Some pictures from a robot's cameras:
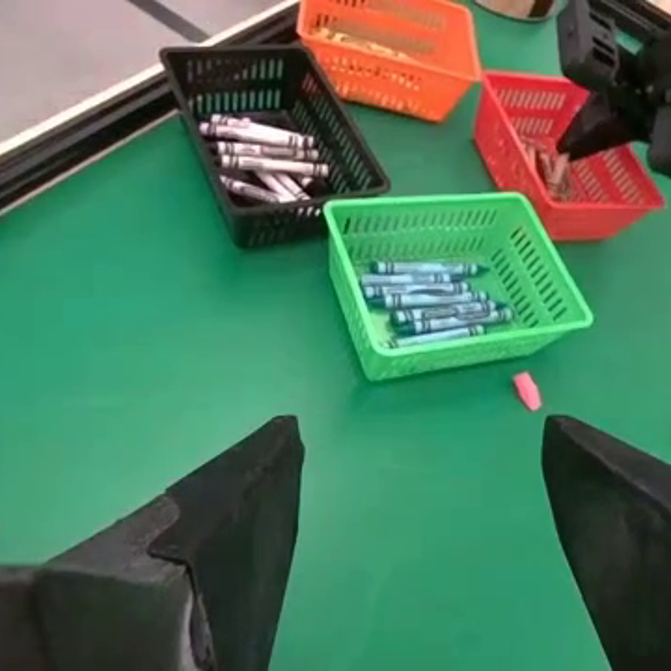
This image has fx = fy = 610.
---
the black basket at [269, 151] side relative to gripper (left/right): Left.
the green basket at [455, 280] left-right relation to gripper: Right.
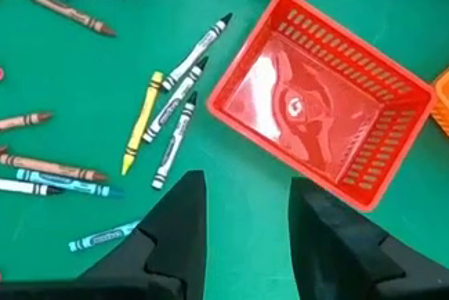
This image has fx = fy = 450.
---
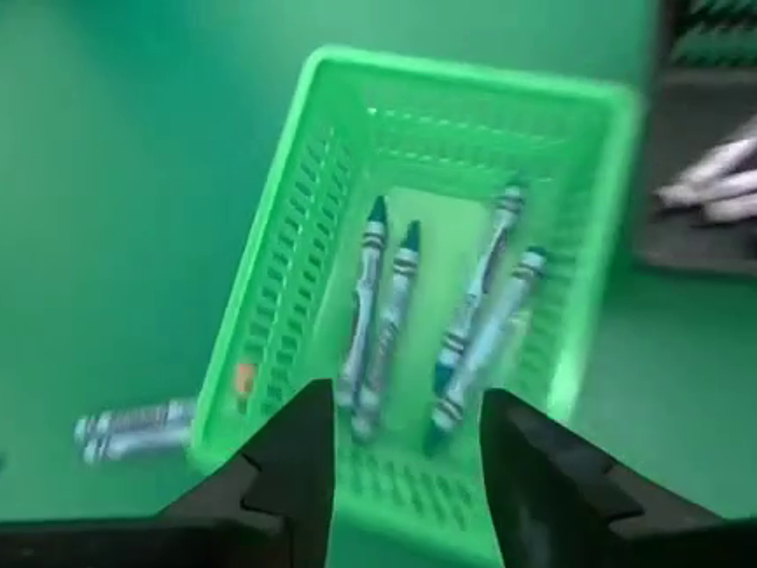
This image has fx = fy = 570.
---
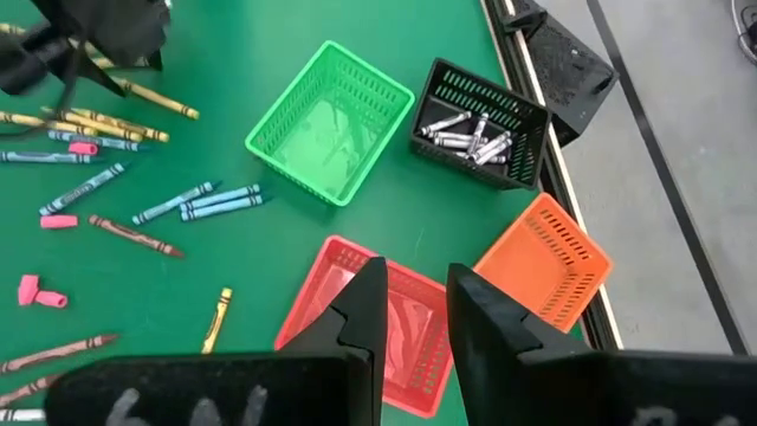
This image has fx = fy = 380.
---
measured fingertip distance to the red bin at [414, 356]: 29.7cm.
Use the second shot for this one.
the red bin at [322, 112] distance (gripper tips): 30.0cm.
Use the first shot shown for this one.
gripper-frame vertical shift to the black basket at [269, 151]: Up 3.4cm.
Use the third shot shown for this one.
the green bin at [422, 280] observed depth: 23.9cm.
